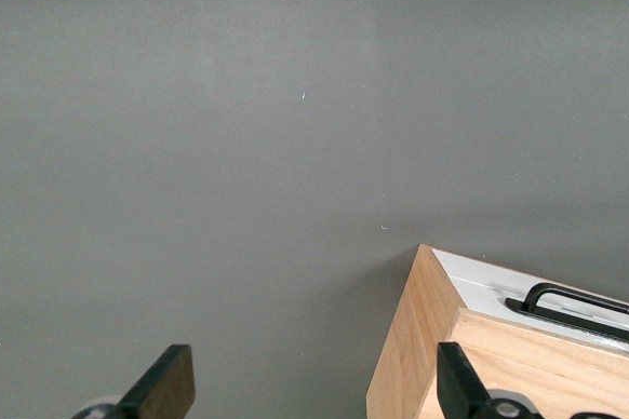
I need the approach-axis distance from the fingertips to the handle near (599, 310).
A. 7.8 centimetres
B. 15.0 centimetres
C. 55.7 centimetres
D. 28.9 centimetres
D
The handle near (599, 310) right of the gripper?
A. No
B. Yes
B
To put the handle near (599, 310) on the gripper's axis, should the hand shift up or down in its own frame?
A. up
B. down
B
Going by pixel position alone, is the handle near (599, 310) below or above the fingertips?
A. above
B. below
A
